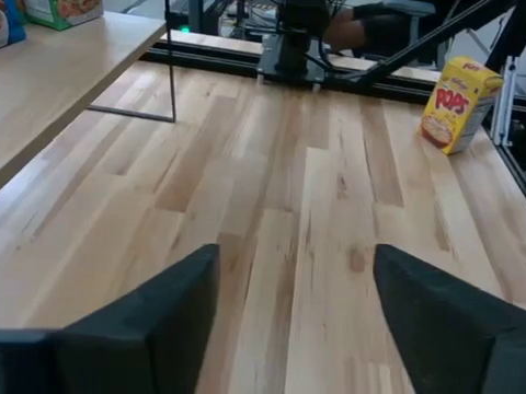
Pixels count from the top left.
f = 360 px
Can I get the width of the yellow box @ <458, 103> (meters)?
It's about 0.083 m across.
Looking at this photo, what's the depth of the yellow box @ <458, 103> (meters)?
About 0.515 m.
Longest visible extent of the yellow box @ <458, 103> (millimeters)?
close to 128 mm
